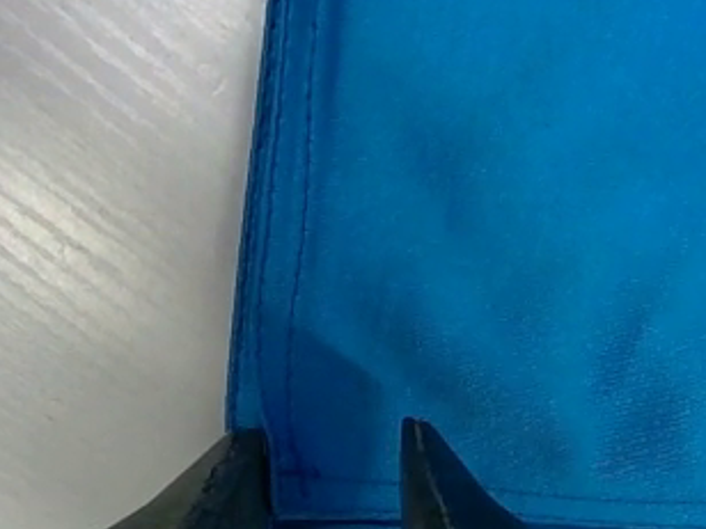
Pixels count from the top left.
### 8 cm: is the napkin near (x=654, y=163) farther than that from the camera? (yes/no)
Yes

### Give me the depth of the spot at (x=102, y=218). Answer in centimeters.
15.4 cm

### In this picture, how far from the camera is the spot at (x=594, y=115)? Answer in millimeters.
155 mm

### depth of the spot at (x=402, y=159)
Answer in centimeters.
15.4 cm

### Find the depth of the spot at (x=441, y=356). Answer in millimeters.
161 mm

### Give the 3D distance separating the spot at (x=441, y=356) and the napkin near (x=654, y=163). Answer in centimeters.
5.0 cm

